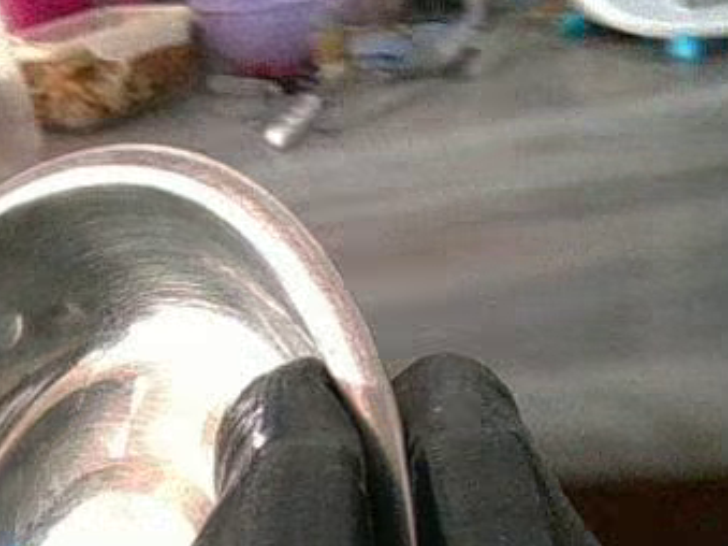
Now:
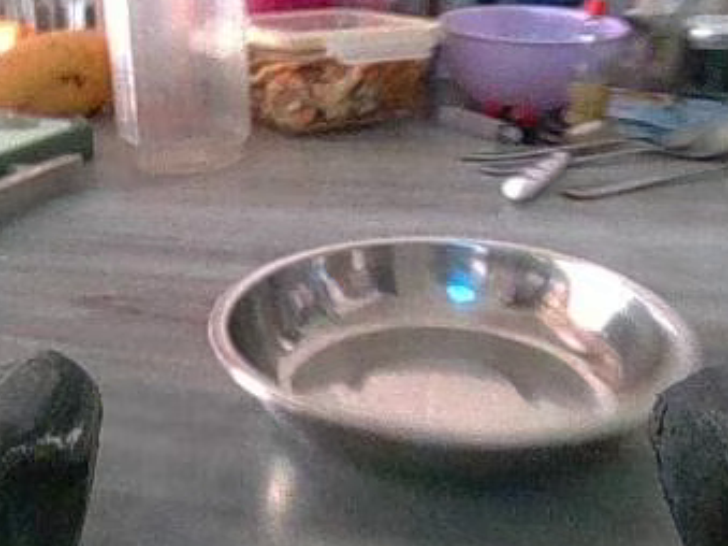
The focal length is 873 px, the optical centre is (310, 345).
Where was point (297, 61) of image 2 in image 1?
[70, 67]
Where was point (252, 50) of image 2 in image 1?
[26, 67]
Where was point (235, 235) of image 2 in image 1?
hidden
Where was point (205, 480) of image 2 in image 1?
hidden
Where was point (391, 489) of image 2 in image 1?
hidden
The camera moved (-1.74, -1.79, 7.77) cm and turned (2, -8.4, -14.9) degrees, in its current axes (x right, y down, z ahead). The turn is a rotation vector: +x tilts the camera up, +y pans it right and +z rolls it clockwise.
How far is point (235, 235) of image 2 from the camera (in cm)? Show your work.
Match in image 1: hidden, so can't triangulate
Depth by eye ≈ 38.1 cm
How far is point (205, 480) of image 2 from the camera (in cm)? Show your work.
Match in image 1: hidden, so can't triangulate
Depth by eye ≈ 21.9 cm
